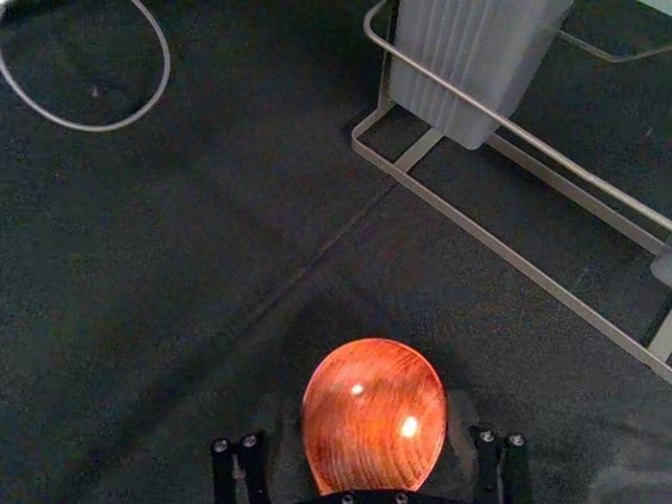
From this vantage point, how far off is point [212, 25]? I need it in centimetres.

30.8 centimetres from the camera.

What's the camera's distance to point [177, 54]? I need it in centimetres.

29.5 centimetres.

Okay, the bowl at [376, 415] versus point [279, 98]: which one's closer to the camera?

The bowl at [376, 415] is nearer the lens.

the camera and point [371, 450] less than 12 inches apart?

Yes.

